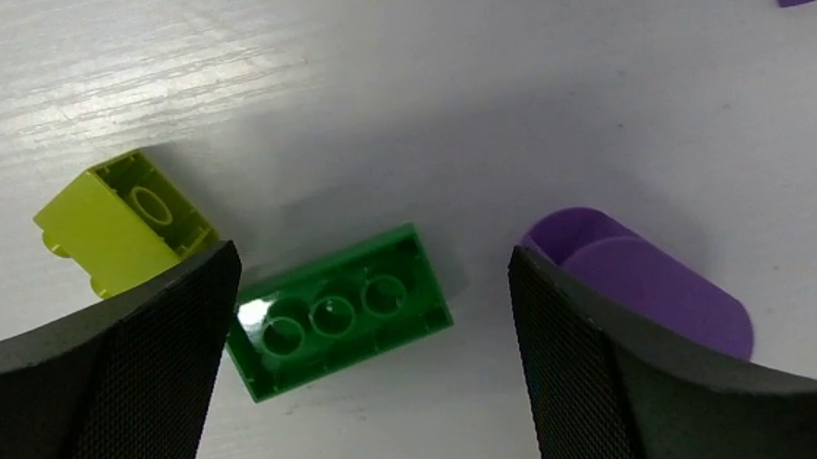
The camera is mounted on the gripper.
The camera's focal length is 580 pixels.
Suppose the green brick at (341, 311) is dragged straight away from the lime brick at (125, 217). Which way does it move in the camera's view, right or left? right
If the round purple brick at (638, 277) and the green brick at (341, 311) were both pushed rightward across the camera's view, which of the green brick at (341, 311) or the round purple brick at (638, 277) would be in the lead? the round purple brick
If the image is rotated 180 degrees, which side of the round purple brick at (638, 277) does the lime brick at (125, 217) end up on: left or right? right
